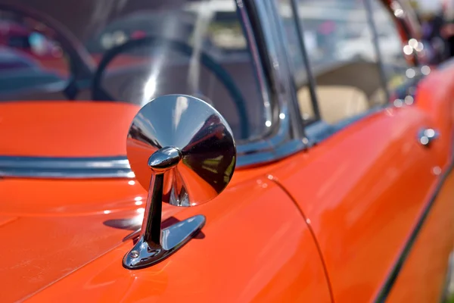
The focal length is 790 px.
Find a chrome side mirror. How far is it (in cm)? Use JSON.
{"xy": [176, 169], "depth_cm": 75.0}
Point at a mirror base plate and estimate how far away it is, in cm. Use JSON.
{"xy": [166, 245], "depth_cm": 77.9}
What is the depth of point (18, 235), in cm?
81.8
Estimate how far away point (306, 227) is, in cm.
91.4
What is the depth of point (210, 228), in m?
0.829
